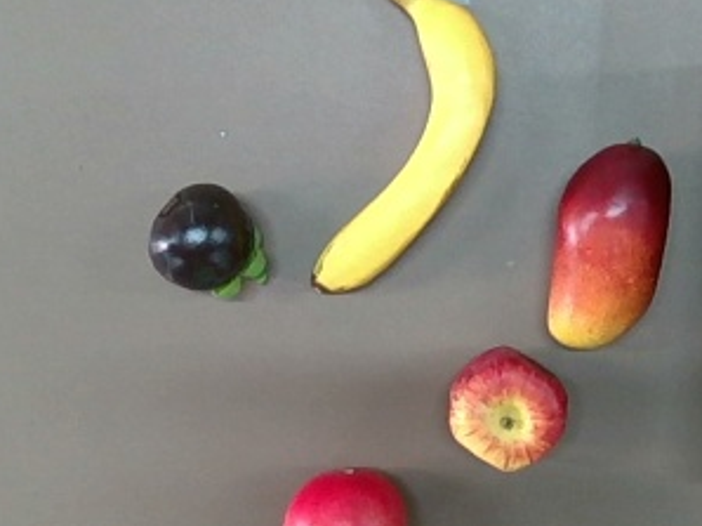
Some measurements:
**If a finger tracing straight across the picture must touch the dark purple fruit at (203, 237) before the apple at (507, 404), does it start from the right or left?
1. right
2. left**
2.

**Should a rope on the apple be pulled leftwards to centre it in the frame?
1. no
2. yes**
2.

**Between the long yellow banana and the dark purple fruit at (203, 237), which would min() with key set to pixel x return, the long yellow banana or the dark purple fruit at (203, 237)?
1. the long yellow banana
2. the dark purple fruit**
2.

